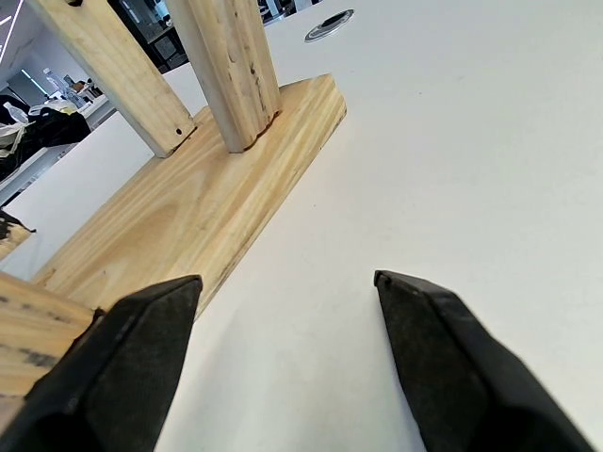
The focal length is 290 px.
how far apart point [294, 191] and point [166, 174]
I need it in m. About 0.122m.
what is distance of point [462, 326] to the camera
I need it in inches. About 2.4in.
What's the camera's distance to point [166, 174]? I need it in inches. About 9.0in.
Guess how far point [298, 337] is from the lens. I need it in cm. About 10.6cm.
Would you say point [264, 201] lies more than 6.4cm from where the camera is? Yes.
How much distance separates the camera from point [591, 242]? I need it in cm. About 8.4cm.
